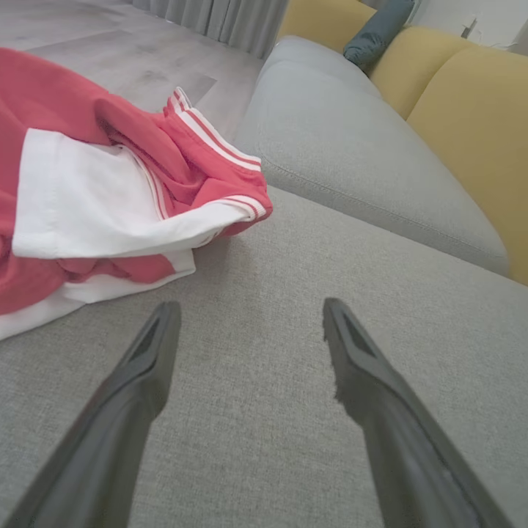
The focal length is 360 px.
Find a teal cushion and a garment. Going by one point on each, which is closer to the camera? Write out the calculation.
Teal cushion: at (364, 48), depth ≈ 204.4 cm
Garment: at (55, 191), depth ≈ 16.7 cm
Comparison: 16.7 < 204.4
Closer: garment
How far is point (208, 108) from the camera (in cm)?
172.3
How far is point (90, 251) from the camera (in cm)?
16.1
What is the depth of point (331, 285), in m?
0.296
